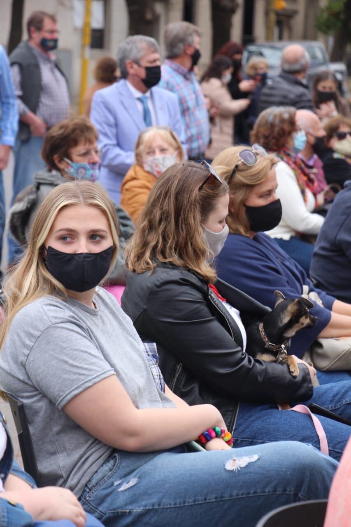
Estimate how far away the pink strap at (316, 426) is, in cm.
536.3
